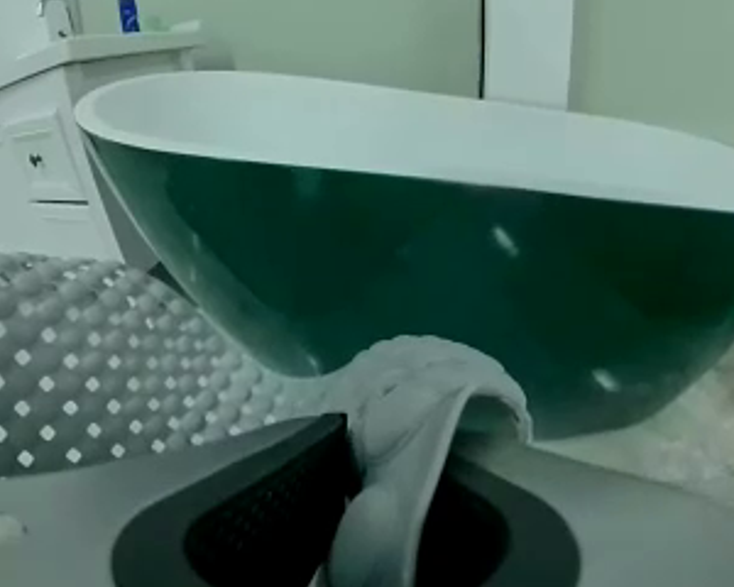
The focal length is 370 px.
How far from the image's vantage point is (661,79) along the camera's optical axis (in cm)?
73.5

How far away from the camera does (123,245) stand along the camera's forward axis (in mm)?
771

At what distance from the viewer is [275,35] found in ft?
3.13

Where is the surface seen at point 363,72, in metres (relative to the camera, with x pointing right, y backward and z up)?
(-0.011, -0.966, 0.648)

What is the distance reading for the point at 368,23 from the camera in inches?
34.78

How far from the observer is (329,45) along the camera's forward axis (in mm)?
941

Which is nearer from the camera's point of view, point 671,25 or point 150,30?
point 671,25

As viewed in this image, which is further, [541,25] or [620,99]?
[620,99]

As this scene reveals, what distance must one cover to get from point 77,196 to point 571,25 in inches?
47.88

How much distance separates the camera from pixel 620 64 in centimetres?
75.1

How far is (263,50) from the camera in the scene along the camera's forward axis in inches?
38.80

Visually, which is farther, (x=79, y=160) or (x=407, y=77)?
(x=407, y=77)

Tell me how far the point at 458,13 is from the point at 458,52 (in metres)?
0.11

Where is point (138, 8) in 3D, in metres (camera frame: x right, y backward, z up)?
(-0.839, -0.968, 1.000)

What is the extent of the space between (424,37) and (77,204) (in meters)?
1.00

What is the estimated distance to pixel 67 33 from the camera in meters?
0.93

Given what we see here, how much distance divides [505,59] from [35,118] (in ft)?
3.57
